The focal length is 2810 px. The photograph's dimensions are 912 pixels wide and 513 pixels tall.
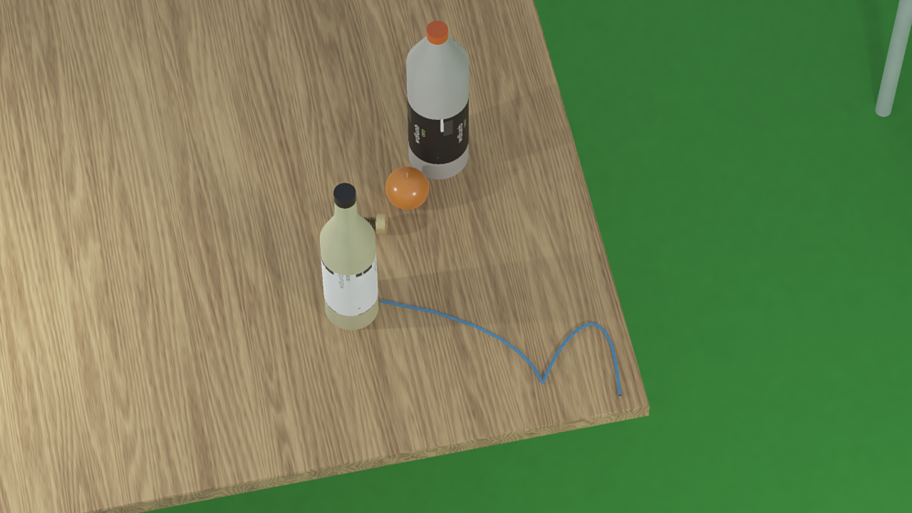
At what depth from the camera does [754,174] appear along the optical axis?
4.88 metres

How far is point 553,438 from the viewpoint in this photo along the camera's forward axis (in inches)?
181.33

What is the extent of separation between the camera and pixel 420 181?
4045mm

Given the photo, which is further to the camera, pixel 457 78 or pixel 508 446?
pixel 508 446

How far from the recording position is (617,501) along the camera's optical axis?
14.915 ft

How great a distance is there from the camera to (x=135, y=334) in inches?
156.41

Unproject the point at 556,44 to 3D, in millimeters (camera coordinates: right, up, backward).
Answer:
(180, 379, -5020)

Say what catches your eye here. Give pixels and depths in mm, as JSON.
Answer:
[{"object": "bottle", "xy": [349, 263], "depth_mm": 3823}]

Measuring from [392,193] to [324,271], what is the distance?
22.0 centimetres

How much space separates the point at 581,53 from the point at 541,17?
105 millimetres

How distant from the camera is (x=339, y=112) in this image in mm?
4172

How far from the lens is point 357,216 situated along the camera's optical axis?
3.78 meters

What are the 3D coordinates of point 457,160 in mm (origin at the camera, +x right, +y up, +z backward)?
(3, 139, -4085)

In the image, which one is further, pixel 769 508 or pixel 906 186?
pixel 906 186

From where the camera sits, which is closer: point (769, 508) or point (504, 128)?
point (504, 128)

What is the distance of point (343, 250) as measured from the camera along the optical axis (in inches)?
149.90

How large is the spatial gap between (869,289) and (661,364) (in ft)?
1.26

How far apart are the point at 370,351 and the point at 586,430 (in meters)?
0.75
